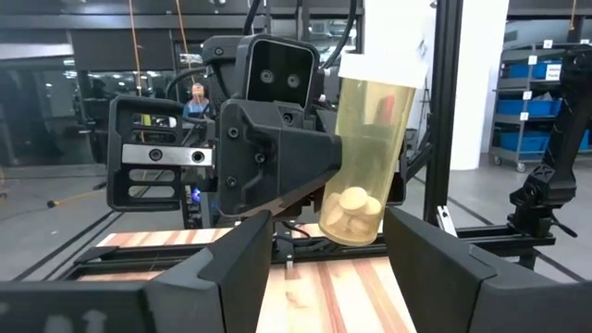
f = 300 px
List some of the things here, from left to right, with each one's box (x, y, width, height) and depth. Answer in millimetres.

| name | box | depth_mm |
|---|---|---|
| beige tablet | [339, 187, 29, 29] | 105 |
| beige tablet | [359, 197, 24, 24] | 105 |
| gray metal shelving cart | [489, 41, 87, 131] | 4364 |
| blue storage bin | [497, 100, 57, 17] | 4442 |
| blue storage bin | [500, 131, 49, 22] | 4530 |
| blue storage bin | [509, 60, 52, 19] | 4516 |

